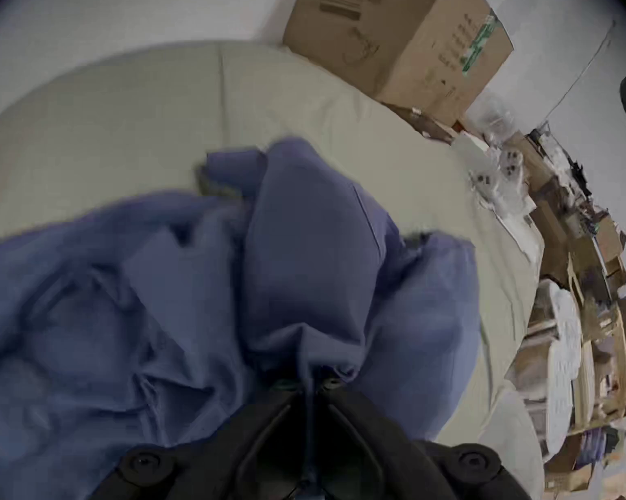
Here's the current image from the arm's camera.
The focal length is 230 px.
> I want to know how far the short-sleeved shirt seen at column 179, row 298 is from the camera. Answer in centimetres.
~10.0cm
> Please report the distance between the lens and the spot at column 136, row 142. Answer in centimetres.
~19.0cm
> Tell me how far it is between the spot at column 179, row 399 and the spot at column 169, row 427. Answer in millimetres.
~18mm
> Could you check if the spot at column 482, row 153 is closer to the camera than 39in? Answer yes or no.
yes
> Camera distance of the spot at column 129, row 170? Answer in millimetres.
~168mm
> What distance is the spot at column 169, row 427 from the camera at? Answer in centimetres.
~8.2cm
